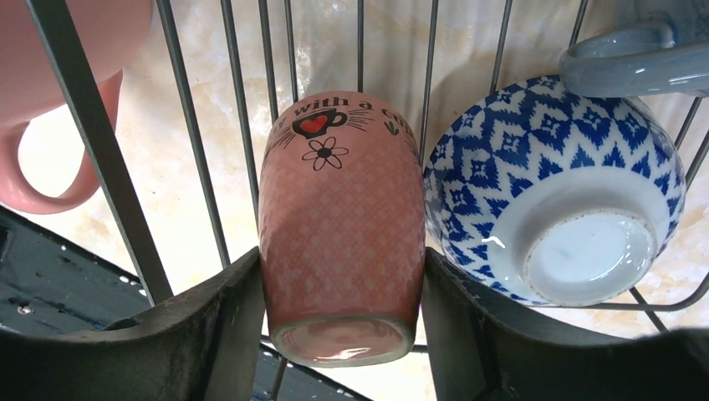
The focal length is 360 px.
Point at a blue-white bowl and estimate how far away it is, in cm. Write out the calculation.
Location: (552, 184)
Edges: (443, 135), (666, 243)
Size in the image = sqrt((666 - 443)^2 + (243 - 135)^2) = 248 px
Actual size ≈ 10.1 cm
Distance = focal length * actual size / size in the image = 360 * 10.1 / 248 = 14.7 cm
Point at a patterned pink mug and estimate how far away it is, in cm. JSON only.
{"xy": [343, 209], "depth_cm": 11.2}
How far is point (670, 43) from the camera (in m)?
0.110
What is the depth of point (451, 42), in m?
0.173
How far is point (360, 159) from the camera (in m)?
0.119
